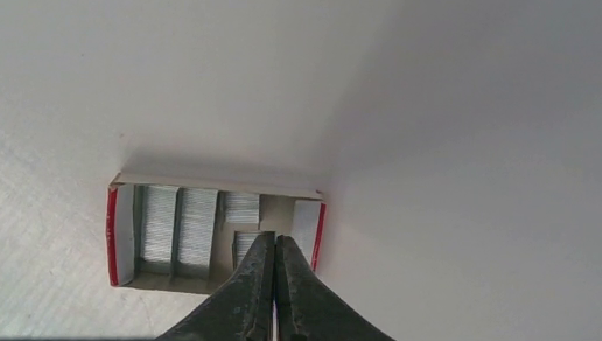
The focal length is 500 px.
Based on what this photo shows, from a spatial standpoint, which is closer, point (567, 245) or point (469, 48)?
point (469, 48)

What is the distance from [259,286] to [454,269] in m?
0.104

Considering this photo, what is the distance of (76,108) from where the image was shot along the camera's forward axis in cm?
15.5

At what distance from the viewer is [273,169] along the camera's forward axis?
165 millimetres

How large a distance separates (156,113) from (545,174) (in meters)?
0.130

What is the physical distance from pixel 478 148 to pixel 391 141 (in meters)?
0.029

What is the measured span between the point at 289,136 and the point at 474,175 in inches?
2.49

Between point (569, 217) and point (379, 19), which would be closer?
point (379, 19)

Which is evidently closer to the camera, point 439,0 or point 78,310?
point 439,0

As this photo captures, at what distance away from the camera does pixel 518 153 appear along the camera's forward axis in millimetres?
168

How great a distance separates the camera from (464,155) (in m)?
0.167

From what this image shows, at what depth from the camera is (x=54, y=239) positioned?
0.168 metres

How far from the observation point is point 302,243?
16.9cm

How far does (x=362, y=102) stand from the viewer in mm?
160

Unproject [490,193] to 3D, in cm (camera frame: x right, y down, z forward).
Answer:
(6.4, 0.8, 17.2)

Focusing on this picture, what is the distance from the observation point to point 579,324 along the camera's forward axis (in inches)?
7.53

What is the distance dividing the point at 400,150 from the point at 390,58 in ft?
0.097

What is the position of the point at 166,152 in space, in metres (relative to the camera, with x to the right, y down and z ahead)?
(-0.044, -0.006, 0.161)

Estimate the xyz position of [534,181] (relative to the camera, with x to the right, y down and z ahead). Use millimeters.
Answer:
(79, 4, 172)

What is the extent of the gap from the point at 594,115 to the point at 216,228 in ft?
0.423

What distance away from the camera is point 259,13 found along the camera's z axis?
150 millimetres
